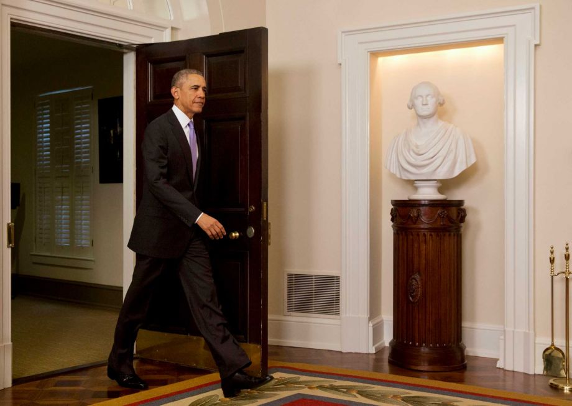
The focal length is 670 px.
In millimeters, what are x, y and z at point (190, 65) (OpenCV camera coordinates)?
(-616, -886, 4344)

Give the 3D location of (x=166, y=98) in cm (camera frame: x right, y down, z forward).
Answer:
(-79, -69, 446)

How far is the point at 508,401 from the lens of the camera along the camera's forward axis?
11.7 ft

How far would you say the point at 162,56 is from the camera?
14.6ft

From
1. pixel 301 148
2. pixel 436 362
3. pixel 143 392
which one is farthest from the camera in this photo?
pixel 301 148

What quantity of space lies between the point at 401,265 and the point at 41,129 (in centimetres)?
516

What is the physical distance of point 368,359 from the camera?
15.4 feet

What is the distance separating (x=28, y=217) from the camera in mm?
8148

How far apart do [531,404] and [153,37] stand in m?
3.32

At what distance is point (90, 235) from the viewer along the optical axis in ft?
23.9

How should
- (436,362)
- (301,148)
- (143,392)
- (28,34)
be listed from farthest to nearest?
(28,34)
(301,148)
(436,362)
(143,392)

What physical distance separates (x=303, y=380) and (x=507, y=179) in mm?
1864

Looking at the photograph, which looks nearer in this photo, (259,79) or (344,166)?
(259,79)

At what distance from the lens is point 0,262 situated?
3822 millimetres

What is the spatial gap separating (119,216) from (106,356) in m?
2.50

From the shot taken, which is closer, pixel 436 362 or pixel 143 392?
pixel 143 392

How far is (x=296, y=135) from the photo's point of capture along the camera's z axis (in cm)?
519

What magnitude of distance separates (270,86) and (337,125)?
2.14ft

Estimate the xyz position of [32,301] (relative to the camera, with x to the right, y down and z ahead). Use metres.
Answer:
(-2.83, 1.10, 7.52)

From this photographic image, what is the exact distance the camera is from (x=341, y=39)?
16.3 ft

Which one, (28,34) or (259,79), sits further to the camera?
(28,34)

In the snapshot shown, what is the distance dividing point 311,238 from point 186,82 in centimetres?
182

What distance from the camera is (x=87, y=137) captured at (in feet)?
24.0
